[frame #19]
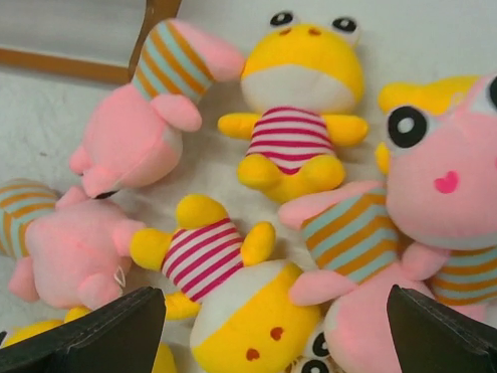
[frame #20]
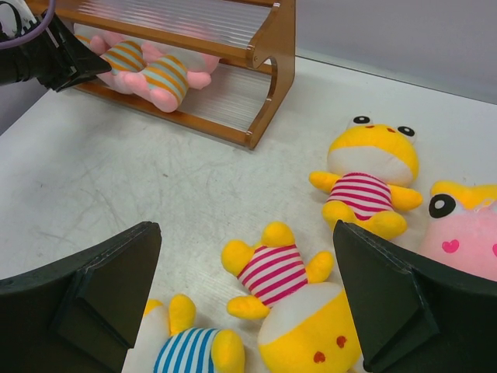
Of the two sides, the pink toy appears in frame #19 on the left.
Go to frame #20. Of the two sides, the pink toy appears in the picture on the right.
